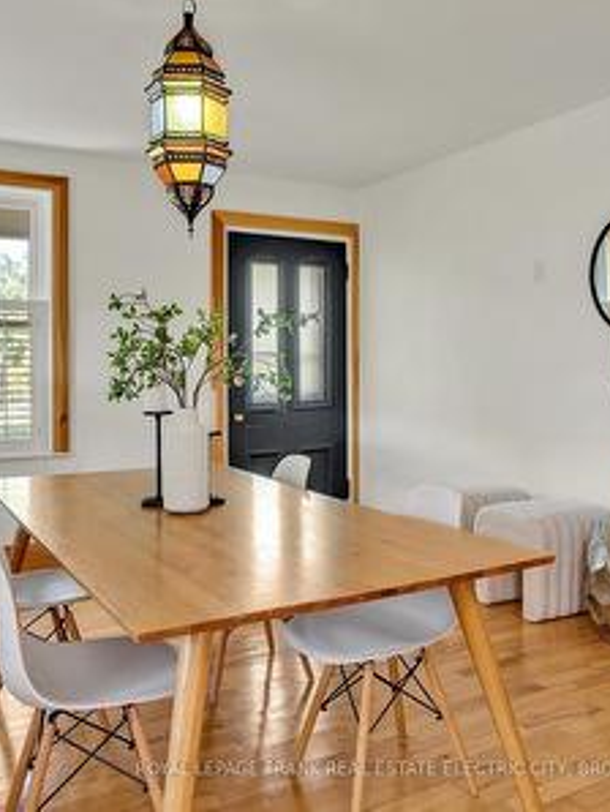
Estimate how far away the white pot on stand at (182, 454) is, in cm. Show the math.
Edges: (184, 409), (186, 514)
Actual size ≈ 30.6 cm
Apparent size = √((186 - 184)² + (514 - 409)²) = 105 px
Focal length ≈ 810 px
Depth = focal length · actual size / apparent size = 810 · 30.6 / 105 = 236.1 cm
